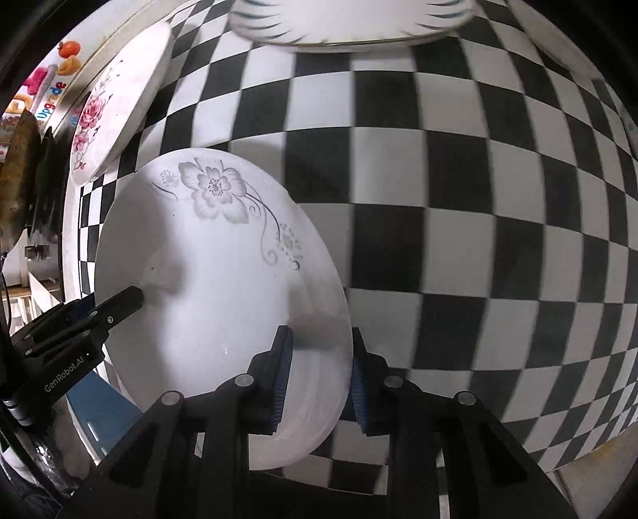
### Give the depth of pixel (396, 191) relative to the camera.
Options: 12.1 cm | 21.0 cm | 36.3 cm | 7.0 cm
12.1 cm

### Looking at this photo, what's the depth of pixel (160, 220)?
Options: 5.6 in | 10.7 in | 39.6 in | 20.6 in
5.6 in

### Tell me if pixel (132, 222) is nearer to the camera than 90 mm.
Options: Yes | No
No

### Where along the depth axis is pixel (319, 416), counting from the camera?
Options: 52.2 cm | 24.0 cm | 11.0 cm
11.0 cm

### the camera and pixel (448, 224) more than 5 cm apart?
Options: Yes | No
Yes

